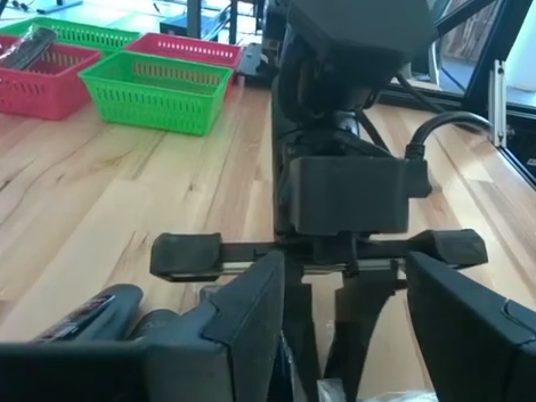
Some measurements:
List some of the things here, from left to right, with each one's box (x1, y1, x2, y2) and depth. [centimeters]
1. green plastic basket: [80, 51, 232, 136]; 40.8 cm
2. red plastic basket: [124, 33, 243, 73]; 58.5 cm

